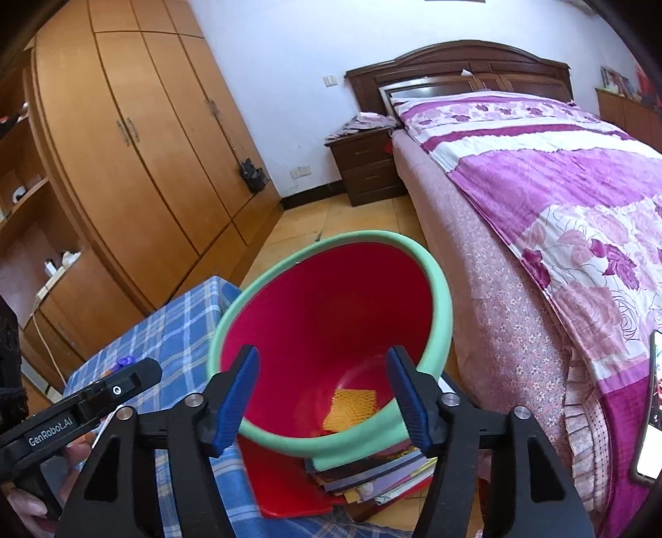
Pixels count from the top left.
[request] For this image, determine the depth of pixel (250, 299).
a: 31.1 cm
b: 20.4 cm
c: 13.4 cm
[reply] a
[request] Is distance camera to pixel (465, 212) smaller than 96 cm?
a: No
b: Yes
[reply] b
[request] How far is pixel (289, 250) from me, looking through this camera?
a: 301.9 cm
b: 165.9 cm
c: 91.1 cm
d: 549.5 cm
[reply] b
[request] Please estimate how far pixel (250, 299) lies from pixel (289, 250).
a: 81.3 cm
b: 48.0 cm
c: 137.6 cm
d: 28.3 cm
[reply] c
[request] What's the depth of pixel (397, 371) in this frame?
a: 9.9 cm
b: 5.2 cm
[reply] a
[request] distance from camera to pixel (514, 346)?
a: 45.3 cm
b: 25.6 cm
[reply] b
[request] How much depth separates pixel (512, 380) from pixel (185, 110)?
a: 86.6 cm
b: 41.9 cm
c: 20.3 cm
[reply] a
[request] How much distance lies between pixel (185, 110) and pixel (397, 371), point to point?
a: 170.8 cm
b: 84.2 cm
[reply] a
